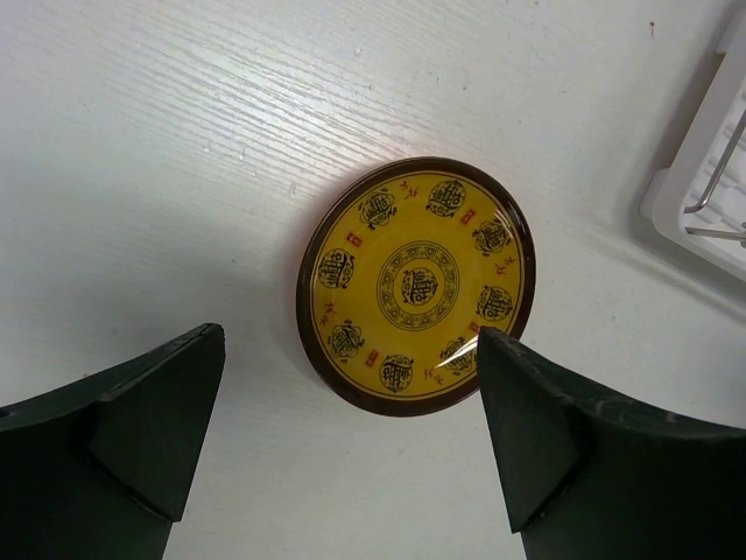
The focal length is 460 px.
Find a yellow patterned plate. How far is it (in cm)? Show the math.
Pixel: (417, 259)
Opposite edges: (332, 387), (497, 182)
Span in the image = sqrt((497 - 332)^2 + (387 - 182)^2) = 263 px
Real span: about 15.1 cm
Distance = focal length * real span / span in the image = 460 * 15.1 / 263 = 26.4 cm
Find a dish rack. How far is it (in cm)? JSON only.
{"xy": [695, 198], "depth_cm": 28.9}
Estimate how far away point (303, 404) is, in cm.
28.8
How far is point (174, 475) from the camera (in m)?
0.113
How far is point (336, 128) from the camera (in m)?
0.256
